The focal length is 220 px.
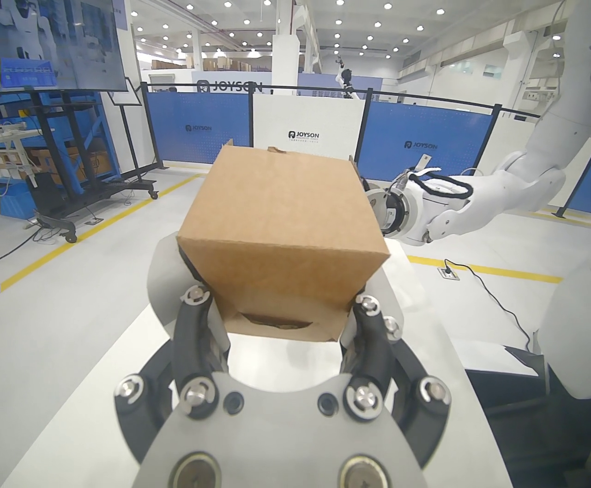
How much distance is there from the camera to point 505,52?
313.4cm

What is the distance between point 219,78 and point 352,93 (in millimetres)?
2604

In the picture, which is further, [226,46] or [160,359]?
[226,46]

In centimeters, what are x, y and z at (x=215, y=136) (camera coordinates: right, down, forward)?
(-94.4, -158.0, 306.9)

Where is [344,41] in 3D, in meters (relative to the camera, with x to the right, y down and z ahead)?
(1.482, -4.953, 5.003)

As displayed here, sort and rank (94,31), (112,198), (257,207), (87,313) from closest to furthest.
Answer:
1. (257,207)
2. (87,313)
3. (94,31)
4. (112,198)

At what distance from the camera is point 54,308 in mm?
1135

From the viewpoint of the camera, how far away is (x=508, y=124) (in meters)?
2.32

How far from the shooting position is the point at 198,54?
435.1 centimetres

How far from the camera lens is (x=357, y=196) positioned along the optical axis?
0.331 feet

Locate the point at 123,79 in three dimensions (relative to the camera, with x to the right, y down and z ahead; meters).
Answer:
(-1.510, -1.597, 1.953)

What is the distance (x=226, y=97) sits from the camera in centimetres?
276.8

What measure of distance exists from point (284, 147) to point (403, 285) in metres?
2.84

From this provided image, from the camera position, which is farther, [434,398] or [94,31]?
[94,31]

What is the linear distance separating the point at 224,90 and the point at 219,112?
288 millimetres

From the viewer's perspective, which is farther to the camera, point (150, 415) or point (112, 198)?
point (112, 198)

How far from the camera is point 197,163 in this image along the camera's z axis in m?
3.34

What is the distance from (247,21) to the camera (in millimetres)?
4267

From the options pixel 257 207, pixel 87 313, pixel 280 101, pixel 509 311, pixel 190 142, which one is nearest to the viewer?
pixel 257 207

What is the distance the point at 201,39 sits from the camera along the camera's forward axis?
447.8cm

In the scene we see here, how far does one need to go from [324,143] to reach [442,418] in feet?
10.38

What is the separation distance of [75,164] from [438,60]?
6.65 meters

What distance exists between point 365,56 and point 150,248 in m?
6.59
